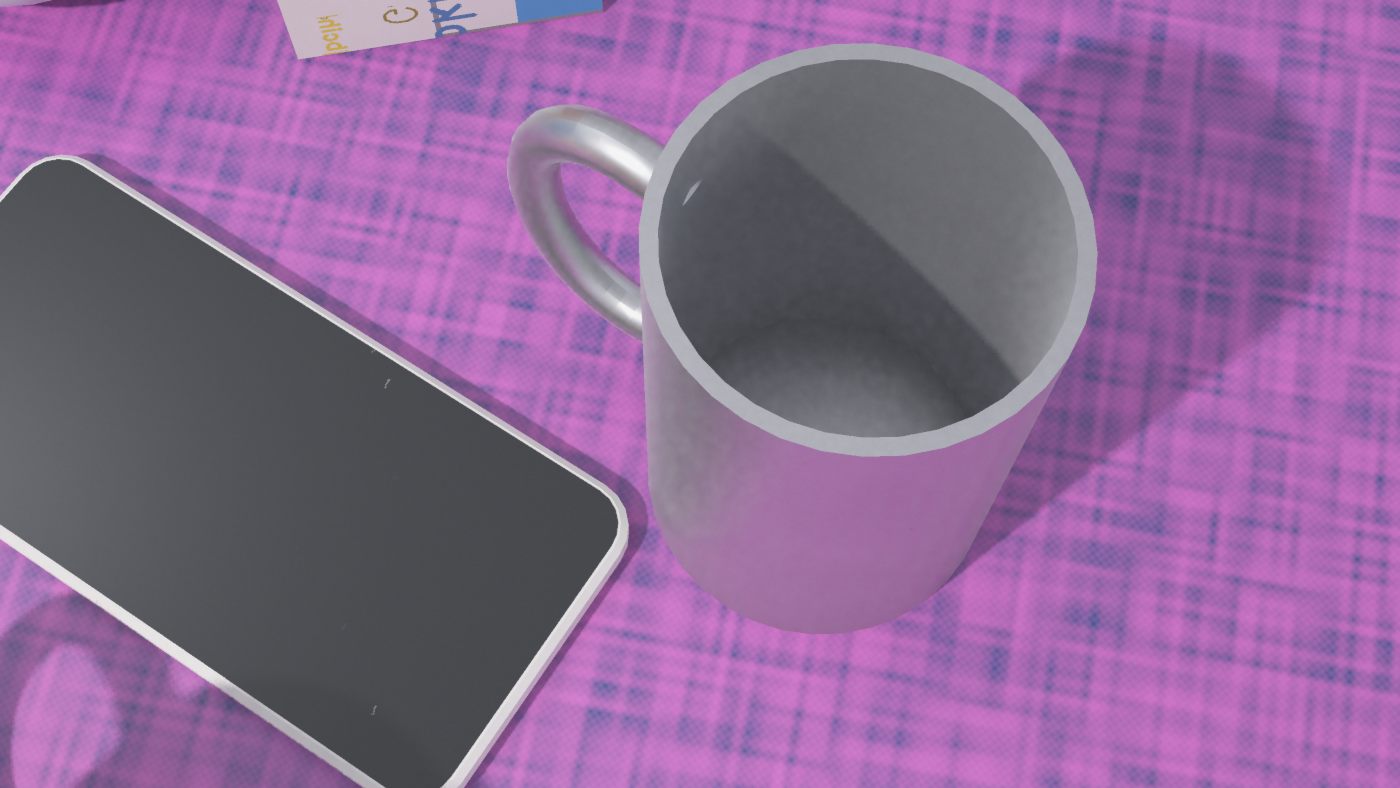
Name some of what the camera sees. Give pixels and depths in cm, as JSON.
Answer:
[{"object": "mug", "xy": [829, 313], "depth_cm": 39.0}]

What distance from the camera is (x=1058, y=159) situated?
0.951 ft

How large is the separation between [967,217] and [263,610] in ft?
0.517

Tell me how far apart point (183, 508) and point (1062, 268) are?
0.185m

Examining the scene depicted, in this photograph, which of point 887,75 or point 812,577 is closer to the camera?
point 887,75

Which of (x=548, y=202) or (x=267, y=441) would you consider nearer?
(x=548, y=202)

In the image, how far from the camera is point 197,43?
0.420 m

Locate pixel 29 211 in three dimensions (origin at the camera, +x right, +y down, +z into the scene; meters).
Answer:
(-0.144, -0.039, 0.395)

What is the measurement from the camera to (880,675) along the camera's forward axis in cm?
36.9

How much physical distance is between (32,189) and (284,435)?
0.082 metres

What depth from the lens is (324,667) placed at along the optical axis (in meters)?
0.359

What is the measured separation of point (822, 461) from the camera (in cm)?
27.6

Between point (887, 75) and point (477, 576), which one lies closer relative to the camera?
point (887, 75)

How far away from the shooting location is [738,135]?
1.005 ft

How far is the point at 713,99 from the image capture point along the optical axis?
0.293 meters

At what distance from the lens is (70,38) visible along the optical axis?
42.0cm

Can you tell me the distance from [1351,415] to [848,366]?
10.8 cm

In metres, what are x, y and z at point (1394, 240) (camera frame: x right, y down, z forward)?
(0.154, -0.034, 0.406)
